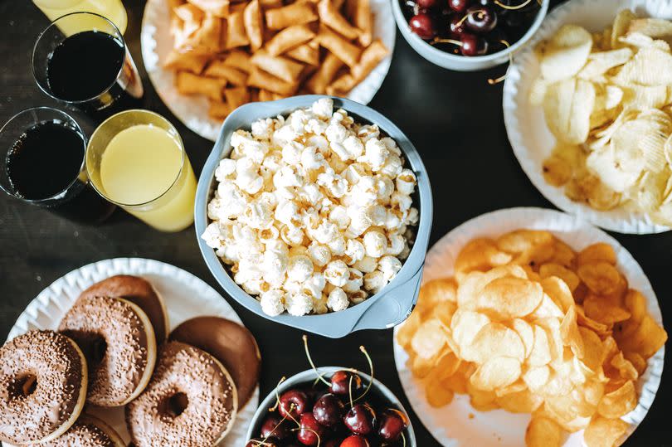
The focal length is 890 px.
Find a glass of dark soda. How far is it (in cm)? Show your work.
Position in the image: (86, 65)
Endpoints: (45, 29), (136, 107)
Span in pixels = sqrt((136 - 45)^2 + (107 - 29)^2) = 120 px
Real span ≈ 9.5 cm
Distance from the camera = focal length * real span / span in pixels = 890 * 9.5 / 120 = 70.5 cm
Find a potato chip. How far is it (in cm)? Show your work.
Position in the image: (508, 298)
Endpoints: (475, 303), (542, 293)
Span in pixels = sqrt((542 - 475)^2 + (303 - 293)^2) = 68 px
Real span ≈ 5.2 cm
Distance from the camera = focal length * real span / span in pixels = 890 * 5.2 / 68 = 68.1 cm
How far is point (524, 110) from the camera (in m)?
0.742
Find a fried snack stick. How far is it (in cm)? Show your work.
Position in the image: (278, 66)
Endpoints: (252, 55), (299, 75)
Span in pixels = sqrt((299 - 252)^2 + (75 - 55)^2) = 51 px
Real span ≈ 4.0 cm
Distance from the camera = focal length * real span / span in pixels = 890 * 4.0 / 51 = 69.8 cm
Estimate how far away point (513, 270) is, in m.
0.699
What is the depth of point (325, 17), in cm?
70.0
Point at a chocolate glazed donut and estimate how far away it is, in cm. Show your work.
Position in the image: (112, 347)
Endpoints: (95, 297), (129, 400)
Span in pixels = sqrt((129 - 95)^2 + (400 - 297)^2) = 108 px
Real span ≈ 8.5 cm
Distance from the camera = focal length * real span / span in pixels = 890 * 8.5 / 108 = 70.0 cm
